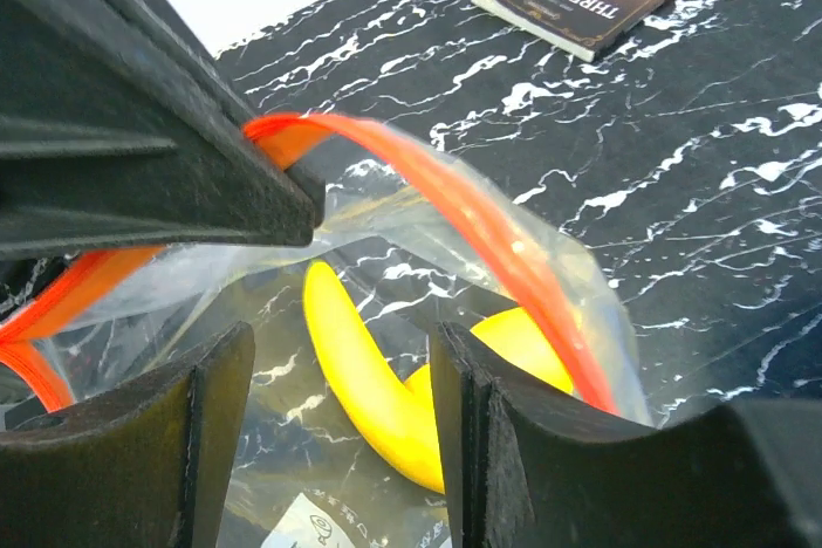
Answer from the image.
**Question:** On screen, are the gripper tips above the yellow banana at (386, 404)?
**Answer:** Yes

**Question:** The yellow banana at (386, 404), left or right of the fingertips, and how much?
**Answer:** 2.0 centimeters to the right

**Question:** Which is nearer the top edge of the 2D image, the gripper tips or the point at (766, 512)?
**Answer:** The gripper tips

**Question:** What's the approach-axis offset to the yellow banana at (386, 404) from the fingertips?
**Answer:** About 4.3 centimeters

